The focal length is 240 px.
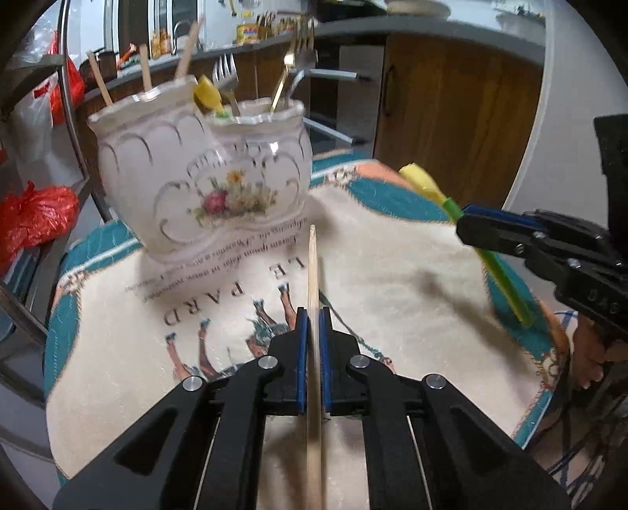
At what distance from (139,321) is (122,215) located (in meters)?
0.08

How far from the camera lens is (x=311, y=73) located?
0.67 m

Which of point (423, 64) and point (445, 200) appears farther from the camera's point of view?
point (423, 64)

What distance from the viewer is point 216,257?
0.18m

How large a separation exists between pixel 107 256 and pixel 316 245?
0.682 feet

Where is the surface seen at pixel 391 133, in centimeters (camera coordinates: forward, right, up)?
(56.5, 21.7, 33.2)

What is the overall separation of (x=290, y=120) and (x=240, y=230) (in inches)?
4.03

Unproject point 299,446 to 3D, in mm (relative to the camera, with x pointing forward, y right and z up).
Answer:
(93, -6, -94)

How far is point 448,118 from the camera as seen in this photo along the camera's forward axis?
39.7 cm

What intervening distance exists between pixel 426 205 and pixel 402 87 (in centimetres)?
43.5

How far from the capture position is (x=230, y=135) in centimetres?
14.5

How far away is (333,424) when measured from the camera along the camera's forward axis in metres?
0.10

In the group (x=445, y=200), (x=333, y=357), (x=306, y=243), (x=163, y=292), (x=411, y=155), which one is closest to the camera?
(x=333, y=357)

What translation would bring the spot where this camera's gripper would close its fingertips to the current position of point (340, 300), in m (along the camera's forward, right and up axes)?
(0.028, 0.020, 0.006)

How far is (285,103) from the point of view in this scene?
18.2 centimetres

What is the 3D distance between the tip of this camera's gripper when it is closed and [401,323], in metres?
0.06

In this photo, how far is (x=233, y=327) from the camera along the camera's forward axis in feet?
0.47

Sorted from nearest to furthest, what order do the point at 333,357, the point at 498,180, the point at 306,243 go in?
the point at 333,357 < the point at 306,243 < the point at 498,180

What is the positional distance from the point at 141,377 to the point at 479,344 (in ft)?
0.73

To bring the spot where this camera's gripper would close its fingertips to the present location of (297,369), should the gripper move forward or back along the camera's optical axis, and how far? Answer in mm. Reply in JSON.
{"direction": "back", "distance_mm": 52}

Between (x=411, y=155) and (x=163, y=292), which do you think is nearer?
(x=163, y=292)

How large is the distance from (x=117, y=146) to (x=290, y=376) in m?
0.16

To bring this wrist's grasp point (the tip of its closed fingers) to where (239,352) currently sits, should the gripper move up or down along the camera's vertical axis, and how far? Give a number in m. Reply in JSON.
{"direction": "down", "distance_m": 0.021}

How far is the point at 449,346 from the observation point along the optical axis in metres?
0.13

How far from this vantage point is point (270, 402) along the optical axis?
0.07 meters

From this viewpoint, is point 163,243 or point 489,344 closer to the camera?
point 489,344

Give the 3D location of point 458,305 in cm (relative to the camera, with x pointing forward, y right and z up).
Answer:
(15.2, 10.9, -3.6)
